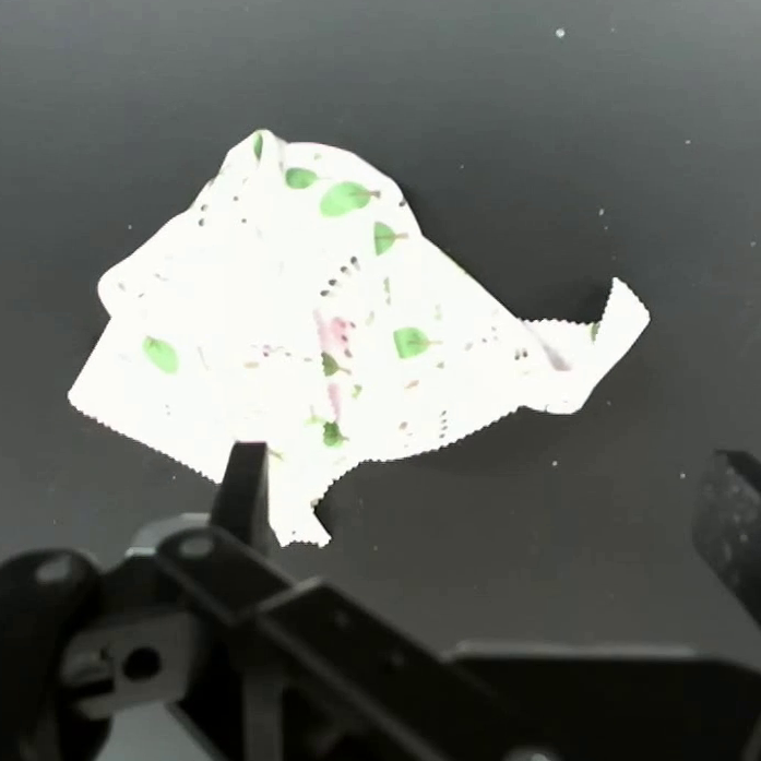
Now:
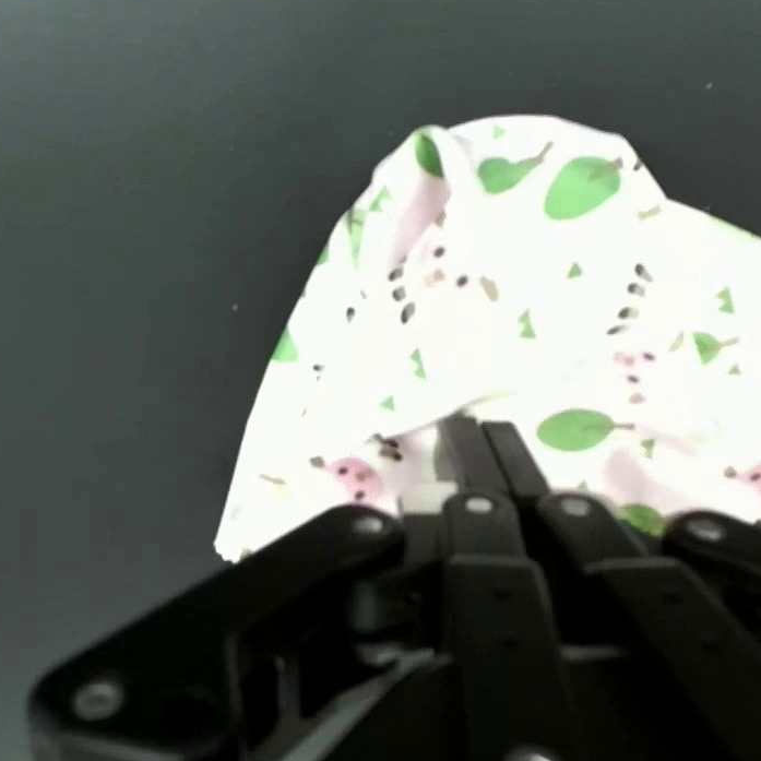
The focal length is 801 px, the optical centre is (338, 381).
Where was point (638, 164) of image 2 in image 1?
[402, 203]
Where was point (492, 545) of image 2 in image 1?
on the gripper
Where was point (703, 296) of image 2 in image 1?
[422, 302]
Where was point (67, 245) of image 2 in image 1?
[24, 139]
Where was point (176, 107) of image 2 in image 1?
[120, 69]
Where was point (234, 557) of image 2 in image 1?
[72, 398]
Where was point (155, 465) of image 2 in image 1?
[40, 318]
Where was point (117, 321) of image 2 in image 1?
[42, 204]
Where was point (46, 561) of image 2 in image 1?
out of view
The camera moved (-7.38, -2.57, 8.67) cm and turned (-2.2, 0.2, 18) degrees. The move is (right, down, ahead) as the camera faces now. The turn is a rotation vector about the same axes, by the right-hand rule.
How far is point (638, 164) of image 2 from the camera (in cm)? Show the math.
Match in image 1: (402, 203)
Lens distortion: small
With the camera's turn undone = (402, 203) rotated by (2.2, -0.2, -18) degrees = (336, 160)
Parallax in x = 336 - 638 = -302 px
Pixels from centre = 336 - 338 = -2 px
Depth = (focal length · move right - pixels from centre · move ahead) / parallax = (801 · (-7.38) - (-2) · 8.67) / (-302) = (-5911.38 - (-17.34)) / (-302) = -5894.04 / (-302) = 19.5 cm
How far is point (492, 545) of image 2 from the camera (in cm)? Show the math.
Match in image 1: it moves with the camera, so can't triangulate
Depth ≈ 11.6 cm
